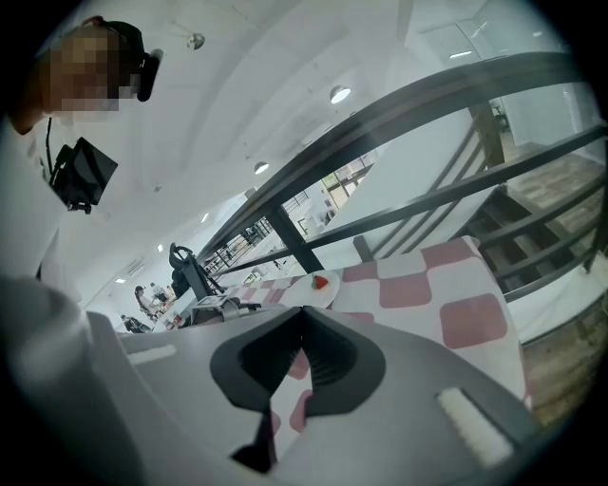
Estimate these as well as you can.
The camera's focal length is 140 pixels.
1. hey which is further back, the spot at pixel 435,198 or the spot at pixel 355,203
The spot at pixel 355,203 is the farther one.
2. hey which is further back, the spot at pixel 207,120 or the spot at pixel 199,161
The spot at pixel 199,161 is the farther one.
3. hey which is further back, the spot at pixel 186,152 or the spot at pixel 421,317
The spot at pixel 186,152 is the farther one.
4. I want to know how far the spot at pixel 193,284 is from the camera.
Approximately 0.95 m.
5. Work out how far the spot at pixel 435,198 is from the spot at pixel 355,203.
About 1.84 m.
